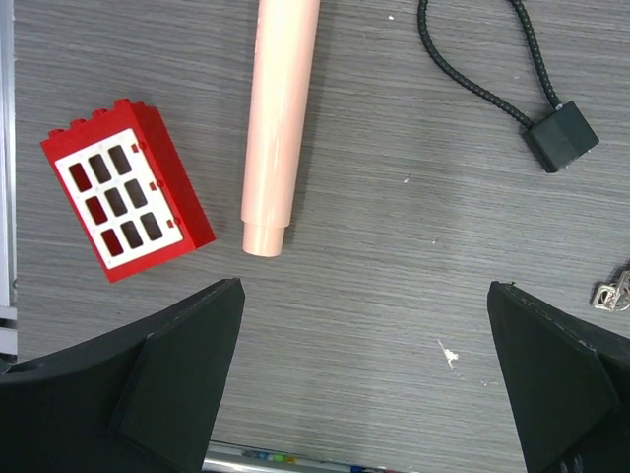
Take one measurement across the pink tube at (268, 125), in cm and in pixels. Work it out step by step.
Real size ≈ 3.2 cm
Edges: (248, 124), (302, 129)
Size in the image = √((302 − 248)² + (129 − 124)²) = 54 px
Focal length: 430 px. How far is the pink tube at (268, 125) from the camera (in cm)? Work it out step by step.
Distance = focal length × real size ÷ size in the image = 430 × 3.2 ÷ 54 = 25.5 cm
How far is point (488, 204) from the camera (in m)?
0.283
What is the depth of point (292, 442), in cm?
32.3
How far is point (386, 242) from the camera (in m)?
0.291
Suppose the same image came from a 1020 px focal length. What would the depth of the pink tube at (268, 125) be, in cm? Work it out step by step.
Distance = focal length × real size ÷ size in the image = 1020 × 3.2 ÷ 54 = 60.4 cm
